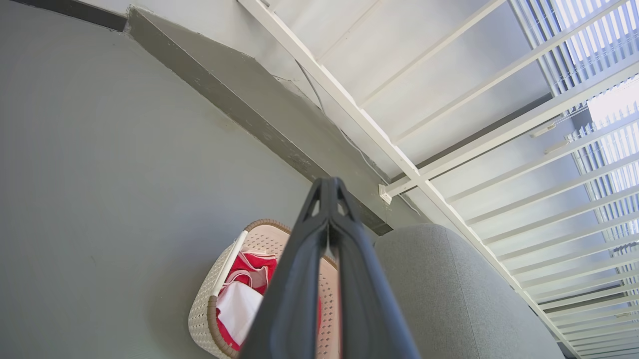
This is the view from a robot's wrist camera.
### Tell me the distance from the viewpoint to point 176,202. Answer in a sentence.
It's 49.6 centimetres away.

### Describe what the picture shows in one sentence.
A dark gripper points over a grey floor toward a light-coloured basket holding red and white items, beside a rounded grey object and a white railing.

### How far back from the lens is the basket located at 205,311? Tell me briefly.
32.8 centimetres from the camera.

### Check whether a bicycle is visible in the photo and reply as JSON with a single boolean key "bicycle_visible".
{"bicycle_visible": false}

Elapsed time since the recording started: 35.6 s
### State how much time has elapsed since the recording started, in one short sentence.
35.6 seconds have elapsed since the recording started.

